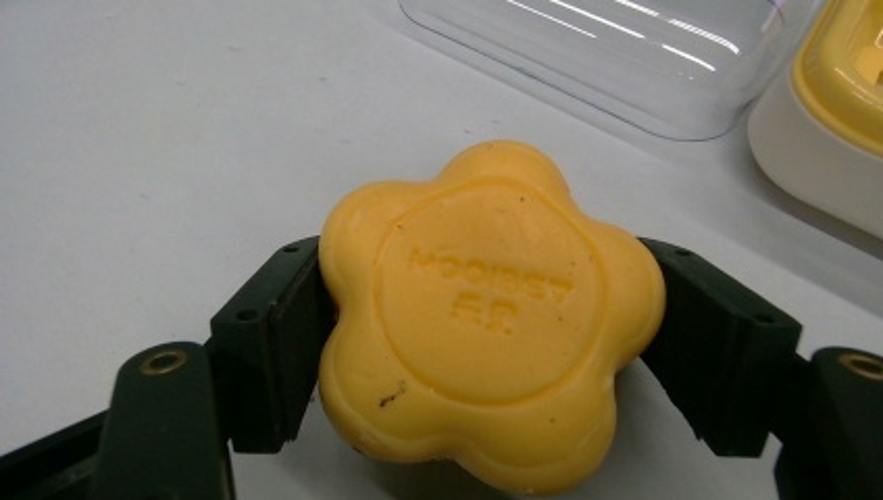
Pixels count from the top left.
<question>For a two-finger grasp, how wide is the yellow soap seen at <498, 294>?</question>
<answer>~5.2 centimeters</answer>
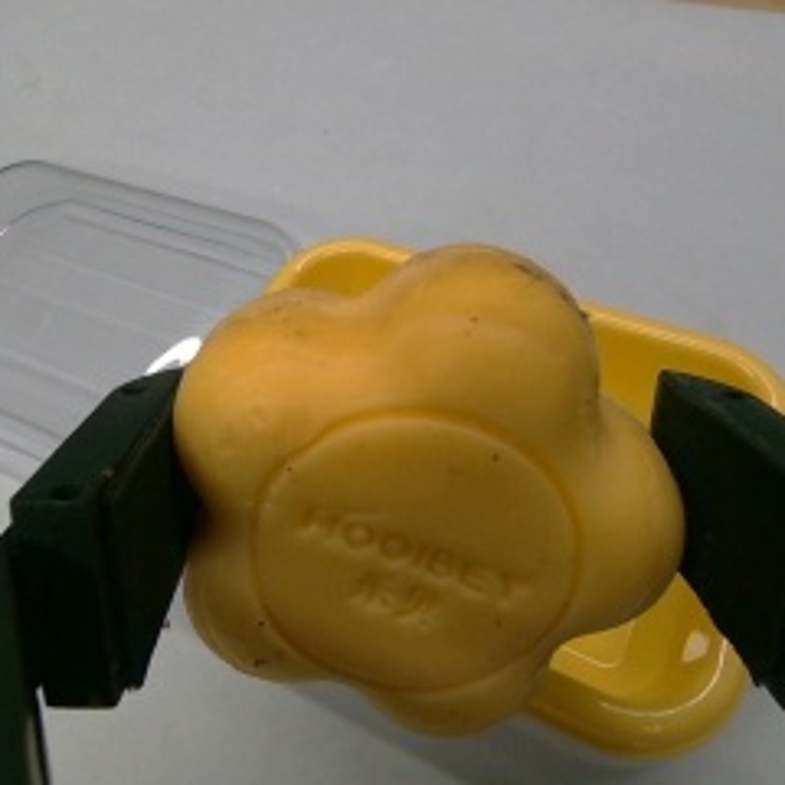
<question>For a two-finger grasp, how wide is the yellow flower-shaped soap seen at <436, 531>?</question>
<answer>~5.3 centimeters</answer>
